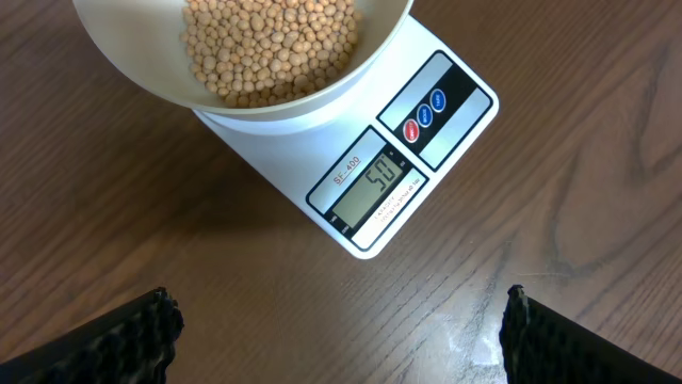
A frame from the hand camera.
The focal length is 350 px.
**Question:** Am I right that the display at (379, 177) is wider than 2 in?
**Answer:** Nope

